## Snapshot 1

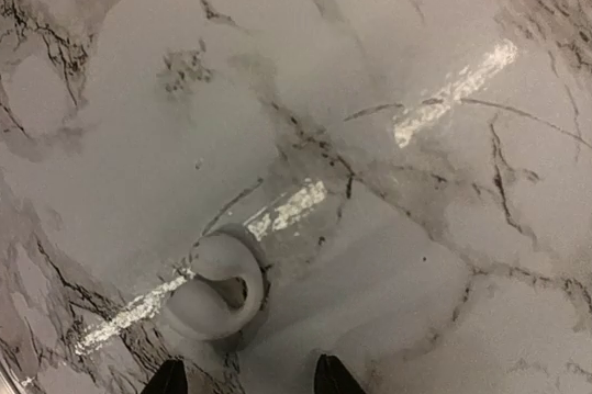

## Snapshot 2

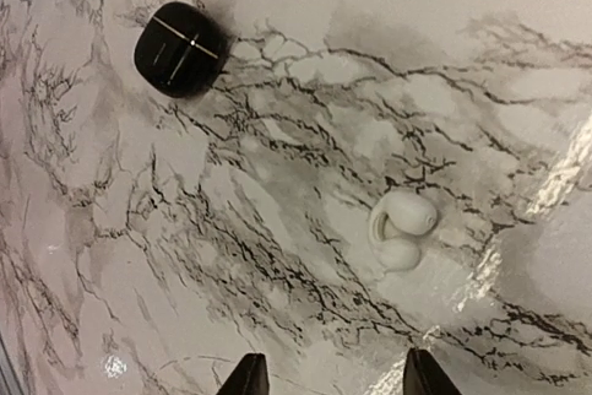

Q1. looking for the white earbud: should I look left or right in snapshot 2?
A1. Right

